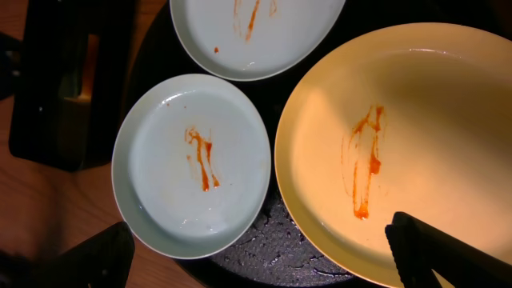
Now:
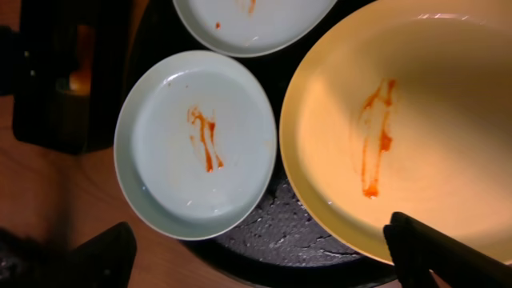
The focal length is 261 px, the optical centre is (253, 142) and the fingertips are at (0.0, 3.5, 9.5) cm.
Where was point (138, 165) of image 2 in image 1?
[134, 181]
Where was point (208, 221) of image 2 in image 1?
[203, 240]
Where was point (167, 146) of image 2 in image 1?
[164, 164]
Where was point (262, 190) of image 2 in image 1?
[257, 210]
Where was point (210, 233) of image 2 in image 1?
[205, 252]
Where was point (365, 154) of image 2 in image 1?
[355, 176]
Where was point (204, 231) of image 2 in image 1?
[199, 250]
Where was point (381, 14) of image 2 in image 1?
[370, 46]
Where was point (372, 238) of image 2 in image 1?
[362, 259]
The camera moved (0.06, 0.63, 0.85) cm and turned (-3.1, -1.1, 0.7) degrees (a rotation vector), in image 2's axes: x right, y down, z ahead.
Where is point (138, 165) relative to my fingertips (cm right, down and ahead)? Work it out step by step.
Same point in image 1: (134, 181)
Lens distortion: small
Corrected for the turn = (134, 181) rotated by (3.1, 1.1, -0.7) degrees = (141, 168)
Disparity in x = 141 - 138 = 3 px, too small to triangulate
Depth by eye: about 29.6 cm
Right of the camera: about -13.2 cm
Down from the camera: about 2.6 cm
Offset = (right, down, depth) - fingertips = (-13.2, 2.6, 29.6) - (0.0, 3.5, 9.5) = (-13.2, -0.9, 20.1) cm
Between the fingers? no
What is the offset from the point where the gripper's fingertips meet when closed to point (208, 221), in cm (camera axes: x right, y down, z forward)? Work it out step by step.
Same point in image 1: (203, 240)
Lens distortion: small
Corrected for the turn = (203, 240) rotated by (3.1, 1.1, -0.7) degrees = (210, 224)
Disparity in y = 224 - 221 = 3 px, too small to triangulate
Depth by eye: about 26.0 cm
Right of the camera = (x - centre x) * depth / focal length = (208 - 253) * 26.0 / 261 = -4.5 cm
Down from the camera = (y - centre y) * depth / focal length = (221 - 142) * 26.0 / 261 = 7.9 cm
Offset = (right, down, depth) - fingertips = (-4.5, 7.9, 26.0) - (0.0, 3.5, 9.5) = (-4.5, 4.4, 16.5) cm
Between the fingers? no
